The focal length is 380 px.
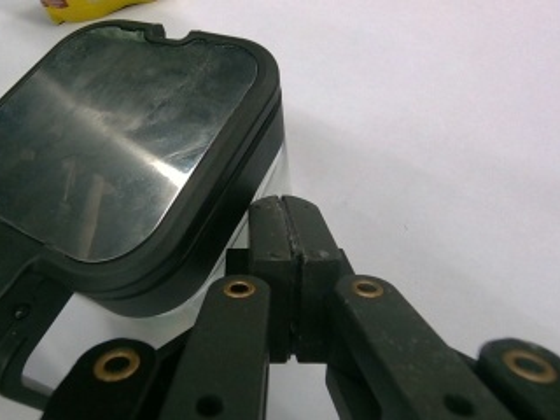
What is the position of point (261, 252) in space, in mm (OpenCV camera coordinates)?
(-4, 9, 77)

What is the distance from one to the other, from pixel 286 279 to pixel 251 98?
48 millimetres

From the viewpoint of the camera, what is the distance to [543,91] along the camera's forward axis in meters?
0.195

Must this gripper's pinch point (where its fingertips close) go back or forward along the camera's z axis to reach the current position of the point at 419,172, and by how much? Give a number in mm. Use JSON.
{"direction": "forward", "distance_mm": 65}

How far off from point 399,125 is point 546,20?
111mm

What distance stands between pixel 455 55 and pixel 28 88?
8.17 inches

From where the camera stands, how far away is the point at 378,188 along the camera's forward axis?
176 mm

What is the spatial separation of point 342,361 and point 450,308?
3.57 inches

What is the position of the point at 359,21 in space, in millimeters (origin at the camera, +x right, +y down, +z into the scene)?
(49, -117, 240)

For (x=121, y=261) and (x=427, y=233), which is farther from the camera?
(x=427, y=233)

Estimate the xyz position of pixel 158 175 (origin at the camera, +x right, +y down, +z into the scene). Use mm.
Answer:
(-29, -8, 88)

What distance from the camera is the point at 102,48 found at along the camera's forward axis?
107mm

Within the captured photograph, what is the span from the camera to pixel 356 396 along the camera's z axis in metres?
0.064

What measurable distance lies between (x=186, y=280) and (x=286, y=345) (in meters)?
0.025

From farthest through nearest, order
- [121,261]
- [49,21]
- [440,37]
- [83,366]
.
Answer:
[49,21] → [440,37] → [121,261] → [83,366]

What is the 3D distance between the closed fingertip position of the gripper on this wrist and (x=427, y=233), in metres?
0.078

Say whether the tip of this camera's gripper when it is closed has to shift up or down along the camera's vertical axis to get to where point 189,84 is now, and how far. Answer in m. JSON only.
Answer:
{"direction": "up", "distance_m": 0.040}

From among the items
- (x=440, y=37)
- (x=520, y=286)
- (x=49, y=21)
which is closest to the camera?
(x=520, y=286)

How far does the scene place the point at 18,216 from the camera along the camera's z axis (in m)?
0.083

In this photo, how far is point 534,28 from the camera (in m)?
0.218

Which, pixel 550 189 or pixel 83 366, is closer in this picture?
pixel 83 366

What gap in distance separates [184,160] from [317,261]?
40mm

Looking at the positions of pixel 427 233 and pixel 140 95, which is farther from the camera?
pixel 427 233

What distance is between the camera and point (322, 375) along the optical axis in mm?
137

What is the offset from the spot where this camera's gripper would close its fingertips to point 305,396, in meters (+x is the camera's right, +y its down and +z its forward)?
(0.009, 0.059, 0.021)

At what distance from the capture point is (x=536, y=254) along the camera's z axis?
15.3 cm

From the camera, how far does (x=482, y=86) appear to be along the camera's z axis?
0.660 feet
